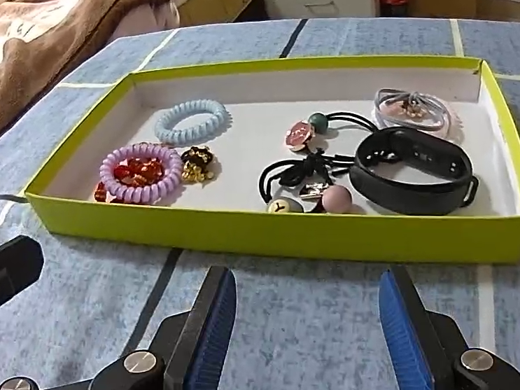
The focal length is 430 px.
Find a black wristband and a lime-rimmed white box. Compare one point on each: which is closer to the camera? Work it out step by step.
Black wristband: at (390, 145), depth: about 24.0 cm
Lime-rimmed white box: at (220, 214), depth: about 19.1 cm
Compare the depths: 19.1 < 24.0
Answer: lime-rimmed white box
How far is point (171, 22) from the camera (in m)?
0.95
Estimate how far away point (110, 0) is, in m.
0.77
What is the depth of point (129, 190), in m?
0.23
